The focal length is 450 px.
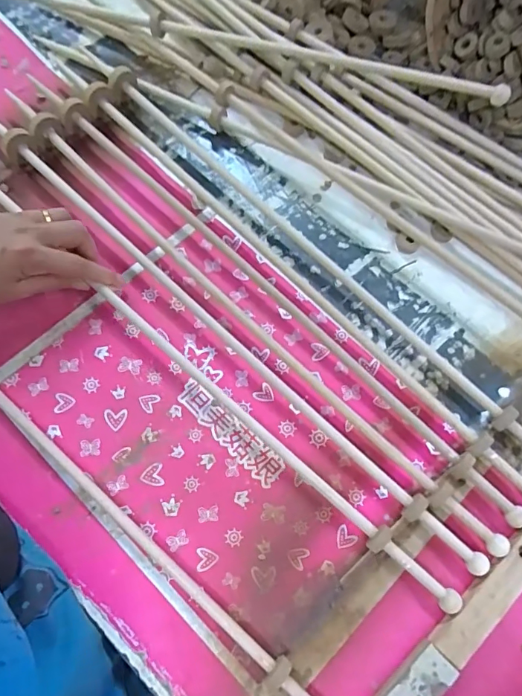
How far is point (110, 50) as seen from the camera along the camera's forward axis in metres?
0.602

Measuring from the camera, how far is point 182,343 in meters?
0.455

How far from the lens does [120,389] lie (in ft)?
1.420

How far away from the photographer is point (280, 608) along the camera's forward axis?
0.360m

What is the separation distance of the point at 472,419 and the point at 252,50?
1.575 feet

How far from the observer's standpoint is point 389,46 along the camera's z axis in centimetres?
60.6

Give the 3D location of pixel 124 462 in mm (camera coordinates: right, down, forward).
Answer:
(-127, 109, 404)

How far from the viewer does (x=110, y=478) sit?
0.397m

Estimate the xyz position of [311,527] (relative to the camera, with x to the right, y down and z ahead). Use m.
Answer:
(0.045, 0.166, 0.389)

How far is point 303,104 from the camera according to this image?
554 millimetres

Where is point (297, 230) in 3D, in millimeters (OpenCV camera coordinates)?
(39, -126, 512)

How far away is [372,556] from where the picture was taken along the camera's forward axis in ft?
1.249

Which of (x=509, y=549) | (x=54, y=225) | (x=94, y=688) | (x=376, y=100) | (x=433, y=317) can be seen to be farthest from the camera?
(x=376, y=100)

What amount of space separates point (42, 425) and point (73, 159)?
0.304 metres

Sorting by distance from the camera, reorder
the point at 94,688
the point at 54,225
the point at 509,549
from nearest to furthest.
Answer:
1. the point at 94,688
2. the point at 509,549
3. the point at 54,225

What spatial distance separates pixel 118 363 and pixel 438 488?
0.324m

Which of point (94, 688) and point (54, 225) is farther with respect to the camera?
point (54, 225)

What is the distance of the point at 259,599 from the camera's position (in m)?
0.364

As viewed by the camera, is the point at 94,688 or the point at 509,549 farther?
the point at 509,549

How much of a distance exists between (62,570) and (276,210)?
0.422 meters

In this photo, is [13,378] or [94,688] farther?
[13,378]

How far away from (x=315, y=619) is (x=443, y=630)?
0.106 m

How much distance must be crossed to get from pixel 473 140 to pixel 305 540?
49.3cm
